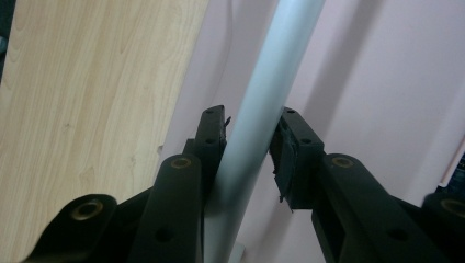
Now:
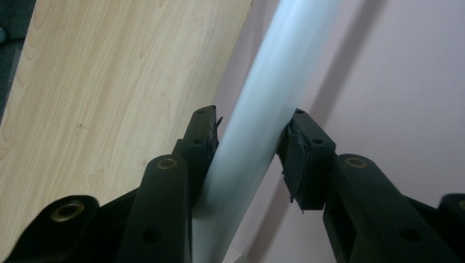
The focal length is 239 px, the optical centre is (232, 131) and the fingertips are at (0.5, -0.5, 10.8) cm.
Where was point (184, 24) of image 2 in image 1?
[162, 14]
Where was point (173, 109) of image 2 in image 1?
[157, 102]
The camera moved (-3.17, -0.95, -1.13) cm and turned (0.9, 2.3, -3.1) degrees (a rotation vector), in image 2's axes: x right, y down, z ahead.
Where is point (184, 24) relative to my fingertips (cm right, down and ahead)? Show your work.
In image 1: (162, 14)
Lens distortion: small
With the camera's turn undone = (162, 14) rotated by (-0.9, -2.3, 3.1) degrees = (158, 13)
Disparity in x = 158 - 184 = -26 px
Pixels from centre = 158 - 232 = -74 px
Depth = (focal length × move right - pixels from centre × move ahead) / disparity = (239 × (-3.17) - (-74) × (-1.13)) / (-26) = (-757.63 - 83.62) / (-26) = -841.25 / (-26) = 32.4 cm
Right of the camera = (x - centre x) × depth / focal length = (184 - 232) × 32.4 / 239 = -6.5 cm
Down from the camera = (y - centre y) × depth / focal length = (24 - 131) × 32.4 / 239 = -14.5 cm
From the fingertips = (right, down, depth) - fingertips = (-6.5, -14.5, 32.4) - (0.5, -0.5, 10.8) = (-7.0, -14.0, 21.6) cm
Between the fingers? no
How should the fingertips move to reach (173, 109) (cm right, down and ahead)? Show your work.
In image 1: (157, 102)
Lens distortion: small
With the camera's turn undone = (157, 102) rotated by (-0.9, -2.3, 3.1) degrees = (148, 101)
Disparity in x = 148 - 173 = -25 px
Pixels from centre = 148 - 232 = -84 px
Depth = (focal length × move right - pixels from centre × move ahead) / disparity = (239 × (-3.17) - (-84) × (-1.13)) / (-25) = (-757.63 - 94.92) / (-25) = -852.55 / (-25) = 34.1 cm
Right of the camera = (x - centre x) × depth / focal length = (173 - 232) × 34.1 / 239 = -8.4 cm
Down from the camera = (y - centre y) × depth / focal length = (109 - 131) × 34.1 / 239 = -3.1 cm
From the fingertips = (right, down, depth) - fingertips = (-8.4, -3.1, 34.1) - (0.5, -0.5, 10.8) = (-8.9, -2.6, 23.3) cm
Between the fingers? no
